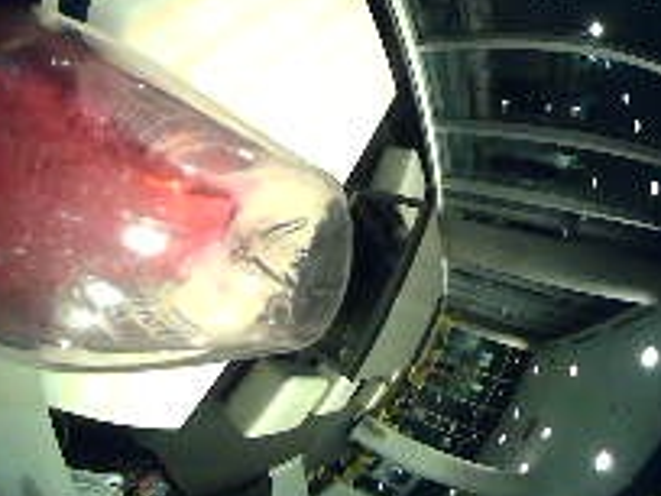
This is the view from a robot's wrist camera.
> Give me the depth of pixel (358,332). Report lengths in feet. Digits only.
8.1
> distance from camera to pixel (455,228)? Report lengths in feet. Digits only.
11.2
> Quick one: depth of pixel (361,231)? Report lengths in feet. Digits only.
6.6
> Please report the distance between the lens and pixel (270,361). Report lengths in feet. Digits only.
4.7
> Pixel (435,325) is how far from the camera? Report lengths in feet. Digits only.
23.7
